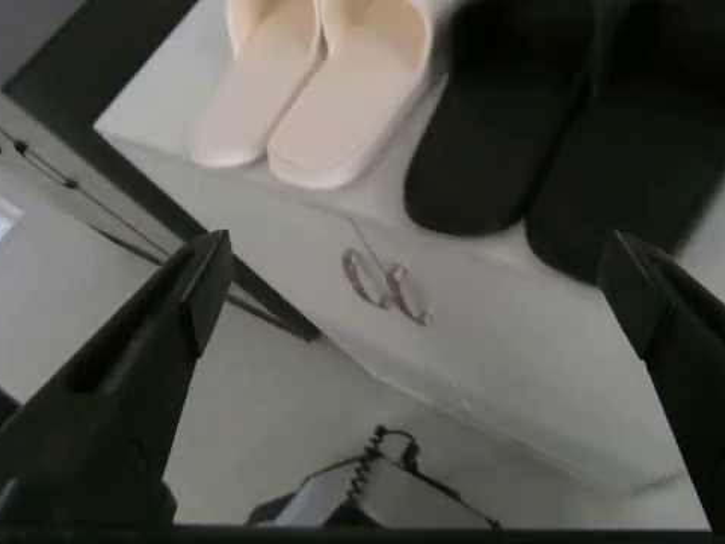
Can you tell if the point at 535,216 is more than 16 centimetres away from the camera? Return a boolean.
true
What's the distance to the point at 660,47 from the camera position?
approximately 33.3 centimetres
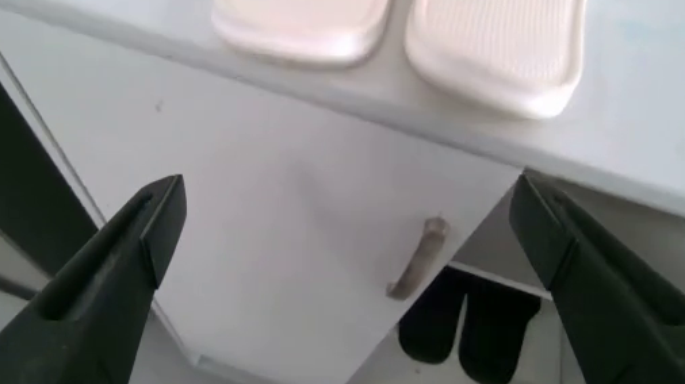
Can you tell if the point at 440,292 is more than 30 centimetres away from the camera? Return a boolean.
true
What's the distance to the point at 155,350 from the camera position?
approximately 83.1 centimetres
